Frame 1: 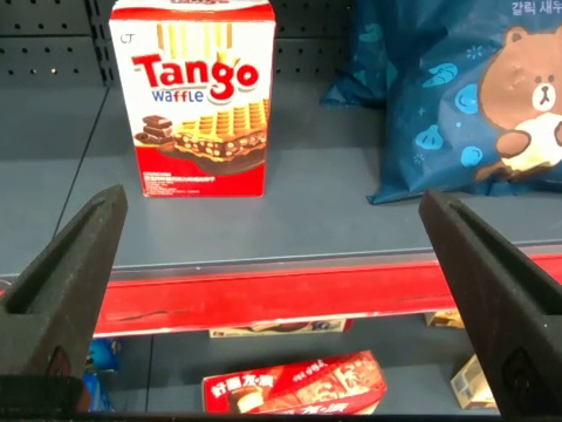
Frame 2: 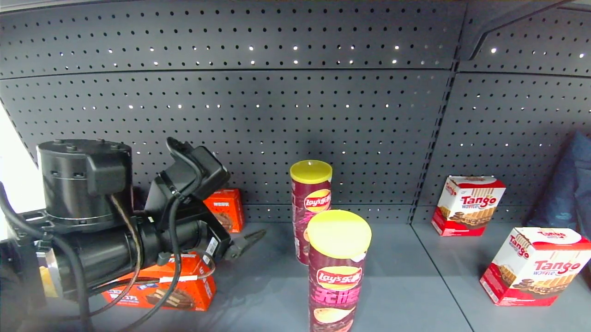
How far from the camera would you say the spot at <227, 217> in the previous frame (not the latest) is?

I'd say 29.6 cm.

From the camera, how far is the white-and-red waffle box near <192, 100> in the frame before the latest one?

Estimated at 25.3 cm.

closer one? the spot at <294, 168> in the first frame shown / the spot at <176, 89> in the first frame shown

The spot at <176, 89> in the first frame shown is nearer.

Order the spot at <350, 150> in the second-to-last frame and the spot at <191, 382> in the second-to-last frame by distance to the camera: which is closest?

The spot at <350, 150> in the second-to-last frame is closer to the camera.

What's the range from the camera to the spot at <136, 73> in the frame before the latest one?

It's roughly 23.4 cm from the lens.

